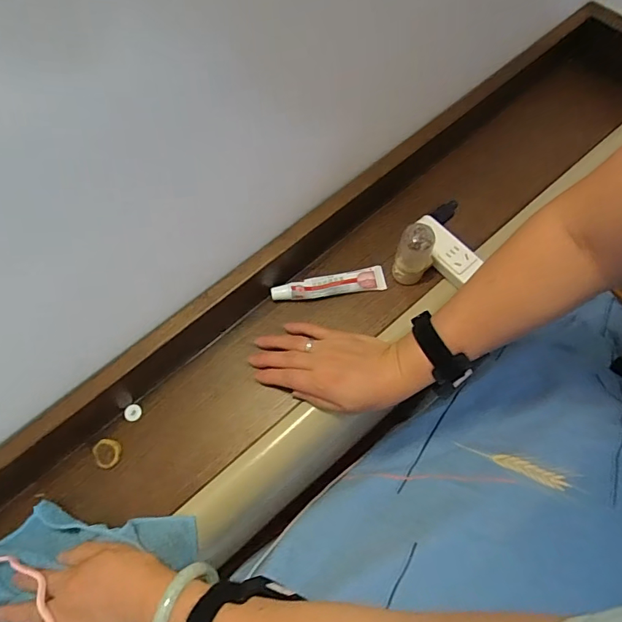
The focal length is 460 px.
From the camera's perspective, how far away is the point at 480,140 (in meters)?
0.587

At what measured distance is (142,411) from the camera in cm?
47.9

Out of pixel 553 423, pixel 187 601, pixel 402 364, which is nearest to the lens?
pixel 187 601

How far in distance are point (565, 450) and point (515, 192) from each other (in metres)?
0.337

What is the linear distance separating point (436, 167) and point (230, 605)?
51.0cm

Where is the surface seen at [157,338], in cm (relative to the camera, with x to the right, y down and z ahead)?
(-14.7, 2.7, 44.4)

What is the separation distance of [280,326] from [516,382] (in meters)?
0.358

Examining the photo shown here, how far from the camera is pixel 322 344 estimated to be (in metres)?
0.466

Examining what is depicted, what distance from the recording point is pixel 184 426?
466 mm

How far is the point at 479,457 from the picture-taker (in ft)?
1.963

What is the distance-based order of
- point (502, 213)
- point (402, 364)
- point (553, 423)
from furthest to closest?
point (553, 423), point (502, 213), point (402, 364)

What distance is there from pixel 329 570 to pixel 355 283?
33.8 centimetres

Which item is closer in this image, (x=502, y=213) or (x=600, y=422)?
(x=502, y=213)

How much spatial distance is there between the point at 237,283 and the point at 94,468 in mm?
231

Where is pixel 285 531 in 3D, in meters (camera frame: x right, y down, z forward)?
(-0.033, 0.283, 0.593)

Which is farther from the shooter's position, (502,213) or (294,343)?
(502,213)

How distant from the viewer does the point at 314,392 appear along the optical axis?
0.447 meters

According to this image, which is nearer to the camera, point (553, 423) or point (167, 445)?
point (167, 445)

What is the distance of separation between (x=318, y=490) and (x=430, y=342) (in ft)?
0.949

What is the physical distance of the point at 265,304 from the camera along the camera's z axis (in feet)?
1.685

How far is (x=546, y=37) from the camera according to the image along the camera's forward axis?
1.857 feet

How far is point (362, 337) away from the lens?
47.5cm

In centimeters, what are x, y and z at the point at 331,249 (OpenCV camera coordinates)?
(2.4, -7.2, 53.9)
